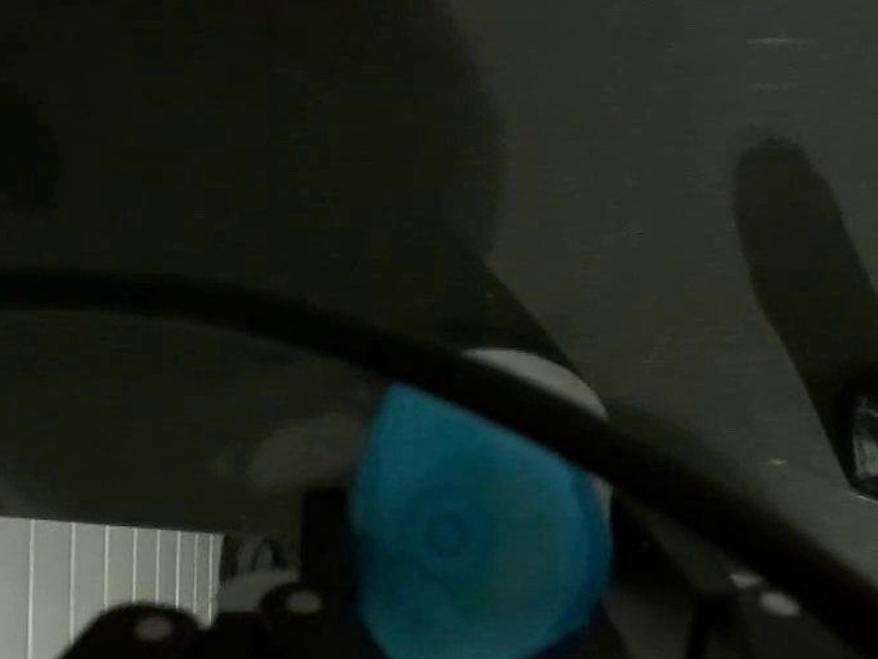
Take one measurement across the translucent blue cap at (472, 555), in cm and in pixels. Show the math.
Actual size ≈ 4.3 cm
Edge pixels: (349, 503), (597, 609)
Size in pixels = √((597 − 349)² + (609 − 503)²) = 270 px
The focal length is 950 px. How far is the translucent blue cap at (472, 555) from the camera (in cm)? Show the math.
Distance = focal length × actual size / size in pixels = 950 × 4.3 / 270 = 15.1 cm
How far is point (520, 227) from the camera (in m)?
0.332
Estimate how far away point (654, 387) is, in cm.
33.1
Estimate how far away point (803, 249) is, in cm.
31.9
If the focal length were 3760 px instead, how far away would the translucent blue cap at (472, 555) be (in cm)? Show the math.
Distance = focal length × actual size / size in pixels = 3760 × 4.3 / 270 = 59.9 cm
